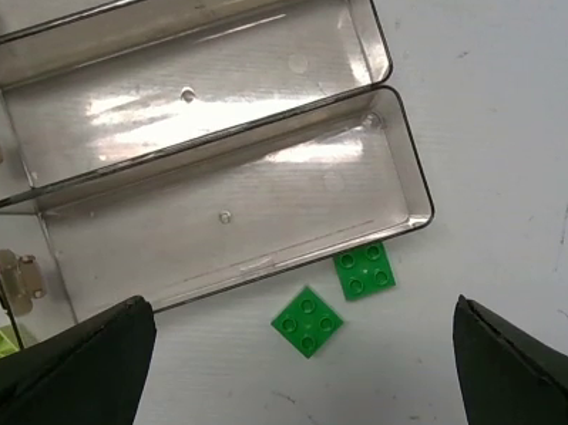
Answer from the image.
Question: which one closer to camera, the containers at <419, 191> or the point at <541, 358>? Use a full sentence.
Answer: Of the containers at <419, 191> and the point at <541, 358>, the shallower in depth is the point at <541, 358>.

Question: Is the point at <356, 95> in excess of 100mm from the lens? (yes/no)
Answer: Yes.

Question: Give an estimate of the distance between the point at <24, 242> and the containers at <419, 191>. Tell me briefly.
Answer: Straight-line distance, the point at <24, 242> to the containers at <419, 191>: 235mm.

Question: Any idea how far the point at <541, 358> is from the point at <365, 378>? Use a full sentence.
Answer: The distance of the point at <541, 358> from the point at <365, 378> is about 264mm.

